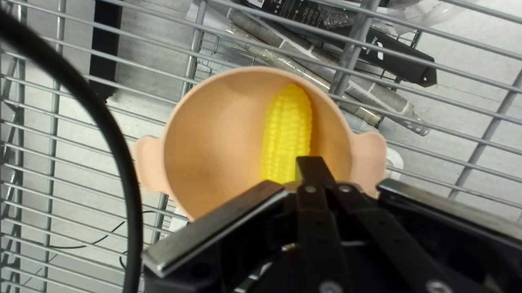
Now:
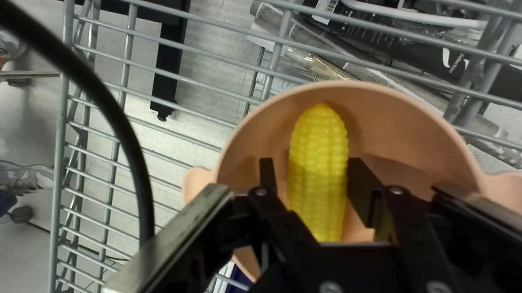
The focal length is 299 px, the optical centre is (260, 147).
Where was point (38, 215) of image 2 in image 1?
out of view
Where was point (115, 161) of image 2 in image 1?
[54, 135]
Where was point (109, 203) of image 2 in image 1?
[51, 174]
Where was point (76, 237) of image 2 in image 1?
[19, 210]
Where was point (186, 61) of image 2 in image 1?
[125, 41]
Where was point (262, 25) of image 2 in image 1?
[199, 4]
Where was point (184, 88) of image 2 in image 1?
[125, 69]
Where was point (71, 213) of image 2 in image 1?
[12, 187]
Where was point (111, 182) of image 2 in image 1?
[52, 154]
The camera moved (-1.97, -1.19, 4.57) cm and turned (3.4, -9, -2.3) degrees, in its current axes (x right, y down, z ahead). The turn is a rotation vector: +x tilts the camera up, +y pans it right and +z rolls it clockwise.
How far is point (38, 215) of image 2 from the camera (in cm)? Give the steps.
Match in image 1: out of view, so can't triangulate
Depth ≈ 132.4 cm
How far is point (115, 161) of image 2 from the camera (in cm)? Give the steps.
Match in image 1: (54, 135)
Lens distortion: small
With the camera's turn undone = (54, 135) rotated by (-3.4, 9, 2.3) degrees = (117, 146)
Parallax in y = 146 - 161 = -15 px
Pixels from centre = 146 - 147 = -1 px
Depth = (focal length * move down - pixels from centre * move ahead) / parallax = (299 * (-1.19) - (-1) * 4.57) / (-15) = (-355.81 - (-4.57)) / (-15) = -351.24 / (-15) = 23.4 cm
